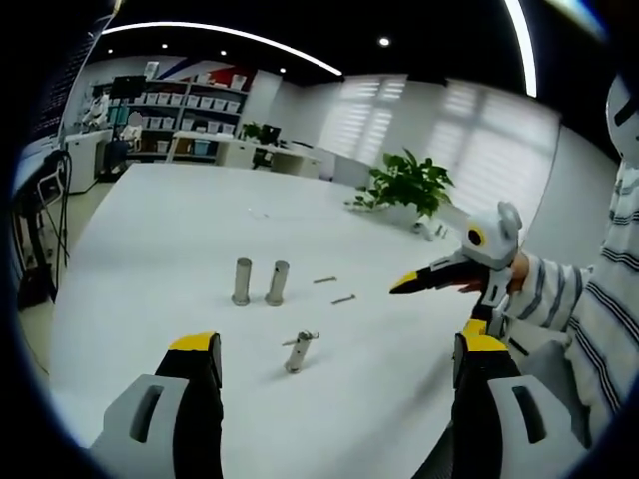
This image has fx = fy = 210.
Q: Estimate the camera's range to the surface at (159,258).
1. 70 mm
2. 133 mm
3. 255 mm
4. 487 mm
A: 3.
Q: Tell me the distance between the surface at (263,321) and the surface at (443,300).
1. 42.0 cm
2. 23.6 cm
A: 1.
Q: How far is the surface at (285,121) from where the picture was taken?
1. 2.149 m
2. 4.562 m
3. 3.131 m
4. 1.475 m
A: 2.
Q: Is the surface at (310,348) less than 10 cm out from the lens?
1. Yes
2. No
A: 2.
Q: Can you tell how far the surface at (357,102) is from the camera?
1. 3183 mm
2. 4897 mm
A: 1.
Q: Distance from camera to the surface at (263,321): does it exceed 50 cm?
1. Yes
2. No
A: 2.
